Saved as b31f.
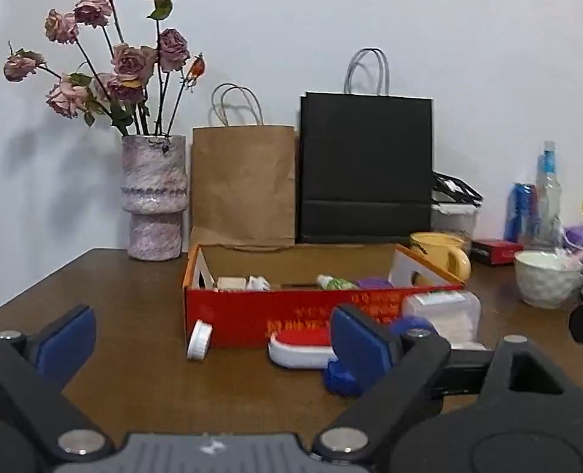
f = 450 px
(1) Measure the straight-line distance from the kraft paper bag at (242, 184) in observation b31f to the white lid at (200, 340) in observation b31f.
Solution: approximately 0.468m
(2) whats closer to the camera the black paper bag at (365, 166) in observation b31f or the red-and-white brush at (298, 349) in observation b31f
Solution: the red-and-white brush
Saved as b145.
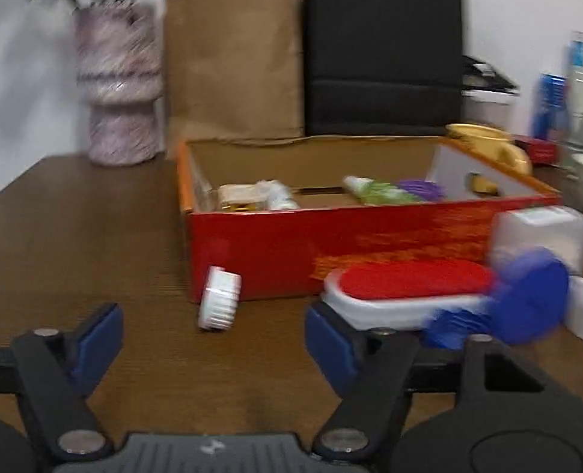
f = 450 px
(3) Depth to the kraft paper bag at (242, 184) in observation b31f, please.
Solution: approximately 0.849m
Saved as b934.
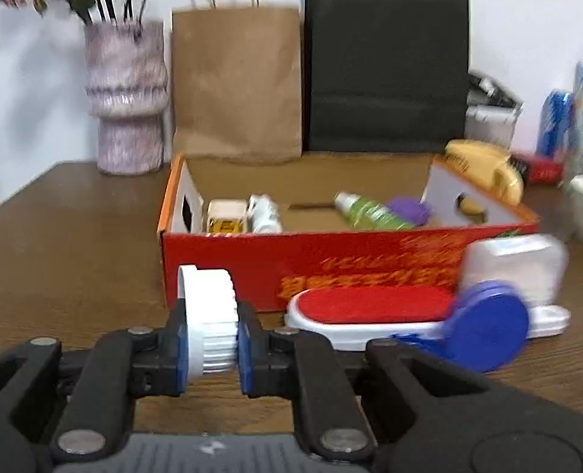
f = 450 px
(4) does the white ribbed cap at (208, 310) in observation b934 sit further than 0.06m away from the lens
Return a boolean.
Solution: true
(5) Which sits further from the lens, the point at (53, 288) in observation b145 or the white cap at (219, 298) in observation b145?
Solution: the point at (53, 288) in observation b145
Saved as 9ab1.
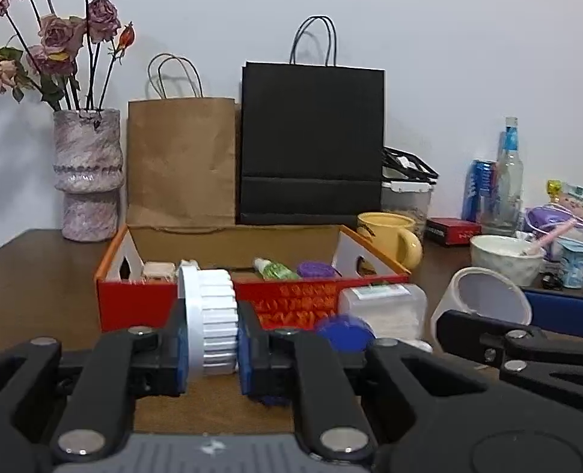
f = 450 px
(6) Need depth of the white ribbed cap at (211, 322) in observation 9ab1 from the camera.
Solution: approximately 0.129m
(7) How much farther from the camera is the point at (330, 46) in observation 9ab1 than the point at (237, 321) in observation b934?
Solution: 0.699m
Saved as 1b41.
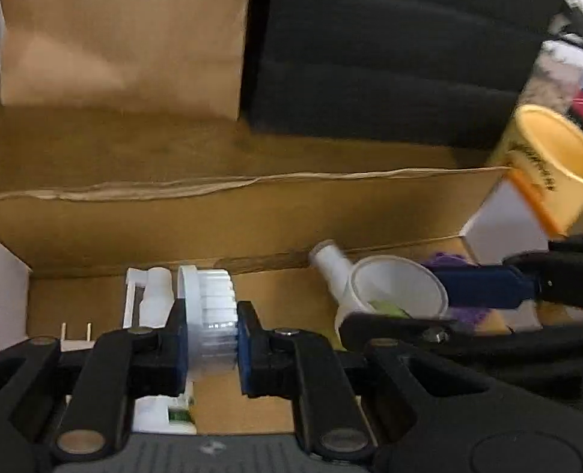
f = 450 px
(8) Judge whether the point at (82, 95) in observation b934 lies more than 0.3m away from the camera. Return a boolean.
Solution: true
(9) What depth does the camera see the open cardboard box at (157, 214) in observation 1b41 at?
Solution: approximately 0.213m
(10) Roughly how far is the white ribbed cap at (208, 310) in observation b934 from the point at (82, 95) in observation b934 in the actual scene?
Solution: approximately 0.713m
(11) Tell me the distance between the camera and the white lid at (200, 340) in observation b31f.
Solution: approximately 0.427m
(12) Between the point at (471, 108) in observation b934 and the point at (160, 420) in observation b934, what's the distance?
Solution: approximately 0.634m
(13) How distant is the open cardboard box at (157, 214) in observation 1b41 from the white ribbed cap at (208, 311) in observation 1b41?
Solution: approximately 0.095m
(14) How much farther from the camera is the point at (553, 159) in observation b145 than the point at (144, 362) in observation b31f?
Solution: 0.300m
